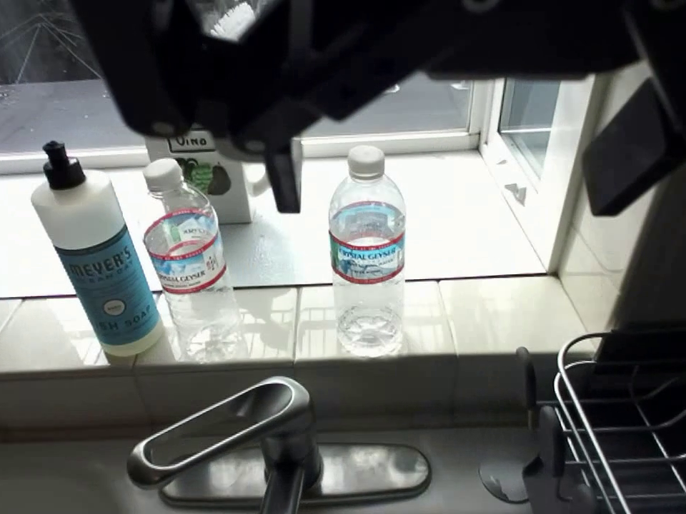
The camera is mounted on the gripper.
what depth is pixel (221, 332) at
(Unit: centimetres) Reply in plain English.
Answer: Pixel (221, 332) sits 53.8 centimetres from the camera.
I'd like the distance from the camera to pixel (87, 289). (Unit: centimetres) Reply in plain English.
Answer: Measured from the camera, pixel (87, 289) is 47.7 centimetres away.
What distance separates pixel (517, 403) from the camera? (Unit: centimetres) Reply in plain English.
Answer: Pixel (517, 403) appears at a camera distance of 54.4 centimetres.
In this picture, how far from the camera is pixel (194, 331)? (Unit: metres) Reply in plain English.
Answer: In this image, the depth of pixel (194, 331) is roughly 0.533 metres.
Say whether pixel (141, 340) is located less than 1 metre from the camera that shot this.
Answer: Yes.
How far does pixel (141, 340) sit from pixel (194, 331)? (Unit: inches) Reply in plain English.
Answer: Pixel (141, 340) lies at a distance from pixel (194, 331) of about 2.1 inches.
